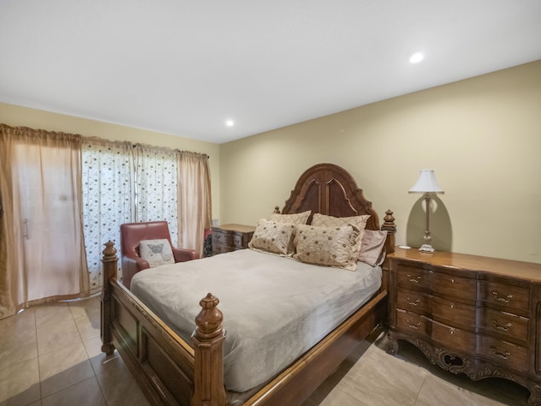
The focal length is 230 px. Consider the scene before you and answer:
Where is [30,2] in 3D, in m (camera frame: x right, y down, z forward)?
(-1.39, -1.16, 1.37)

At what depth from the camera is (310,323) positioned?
1.44m

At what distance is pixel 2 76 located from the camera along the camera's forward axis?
7.07 ft

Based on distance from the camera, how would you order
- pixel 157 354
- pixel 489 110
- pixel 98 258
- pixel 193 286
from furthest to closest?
pixel 98 258, pixel 489 110, pixel 193 286, pixel 157 354

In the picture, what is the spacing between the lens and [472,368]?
1682 millimetres

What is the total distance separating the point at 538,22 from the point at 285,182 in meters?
2.75

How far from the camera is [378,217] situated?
2699 millimetres

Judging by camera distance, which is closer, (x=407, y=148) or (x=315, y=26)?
(x=315, y=26)

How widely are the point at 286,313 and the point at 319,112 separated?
257 cm

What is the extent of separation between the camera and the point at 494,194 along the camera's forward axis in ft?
6.73

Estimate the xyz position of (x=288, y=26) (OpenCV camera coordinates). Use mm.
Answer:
(116, -1151, 1533)

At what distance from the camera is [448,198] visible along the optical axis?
7.47ft

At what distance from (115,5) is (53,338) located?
285 cm

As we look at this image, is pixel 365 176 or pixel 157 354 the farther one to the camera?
pixel 365 176

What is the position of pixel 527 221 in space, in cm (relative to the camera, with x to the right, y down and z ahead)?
(213, 15, 192)

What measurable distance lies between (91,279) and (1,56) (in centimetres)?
263

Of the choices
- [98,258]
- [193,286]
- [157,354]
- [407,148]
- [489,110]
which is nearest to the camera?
[157,354]

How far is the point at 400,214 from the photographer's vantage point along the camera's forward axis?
2.57 metres

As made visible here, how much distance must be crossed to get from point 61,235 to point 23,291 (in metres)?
0.72

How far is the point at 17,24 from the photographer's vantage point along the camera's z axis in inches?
60.3

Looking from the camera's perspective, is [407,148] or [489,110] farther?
[407,148]

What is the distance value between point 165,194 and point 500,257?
4.28 meters

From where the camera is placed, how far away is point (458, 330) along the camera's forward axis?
5.70 ft
